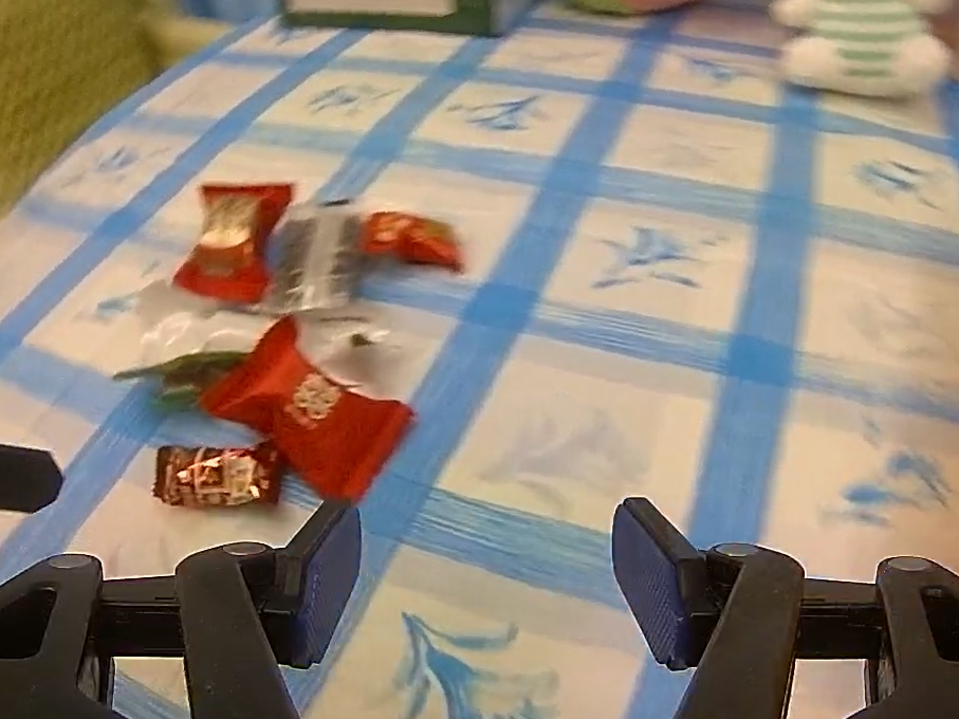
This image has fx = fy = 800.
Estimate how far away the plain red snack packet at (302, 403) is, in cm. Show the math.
Real span ≈ 6.3 cm
Edges: (244, 361), (383, 461)
Span in the image = sqrt((383 - 244)^2 + (461 - 361)^2) = 171 px
Distance = focal length * real span / span in the image = 800 * 6.3 / 171 = 29.5 cm
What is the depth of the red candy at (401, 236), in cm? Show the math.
Real span ≈ 4.8 cm
Edges: (362, 229), (459, 247)
Span in the image = sqrt((459 - 362)^2 + (247 - 229)^2) = 99 px
Distance = focal length * real span / span in the image = 800 * 4.8 / 99 = 38.8 cm
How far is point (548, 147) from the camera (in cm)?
45.2
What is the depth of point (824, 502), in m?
0.261
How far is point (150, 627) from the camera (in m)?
0.084
